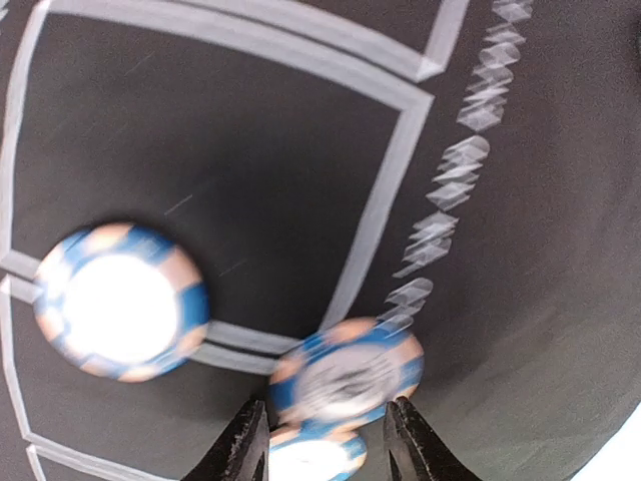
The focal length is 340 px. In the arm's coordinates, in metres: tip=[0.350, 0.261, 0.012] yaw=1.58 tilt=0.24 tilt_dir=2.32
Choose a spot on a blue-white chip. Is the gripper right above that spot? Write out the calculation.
Blue-white chip: at (123, 308)
Where the gripper would land: (326, 413)
Offset right in the image ≈ -0.050 m
Offset up in the image ≈ 0.041 m
Image right, in the arm's axes = (cos(yaw), sin(yaw)) = (cos(1.58), sin(1.58)) = (-0.009, 1.000)
Image up, in the arm's axes = (-sin(yaw), cos(yaw)) = (-1.000, -0.009)
Move = offset right × image right + offset up × image up = -0.050 × (-0.009, 1.000) + 0.041 × (-1.000, -0.009) = (-0.041, -0.050) m
Goal = tip + move = (0.350, 0.261) + (-0.041, -0.050) = (0.309, 0.211) m
Distance to move = √((-0.041)² + (-0.050)²) = 0.065 m
Lined up (within 0.02 m)? 0.065 ≥ 0.02, so no
